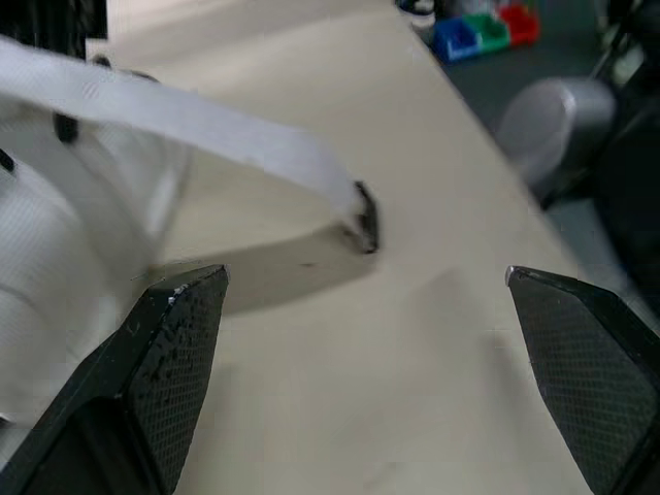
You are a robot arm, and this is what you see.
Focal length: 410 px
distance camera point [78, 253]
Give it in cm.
It's 10.2cm away.

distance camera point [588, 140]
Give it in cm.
It's 30.7cm away.

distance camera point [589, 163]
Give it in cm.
It's 31.7cm away.

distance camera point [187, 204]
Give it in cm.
It's 15.5cm away.

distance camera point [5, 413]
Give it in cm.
It's 8.3cm away.

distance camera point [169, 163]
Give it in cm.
It's 15.0cm away.

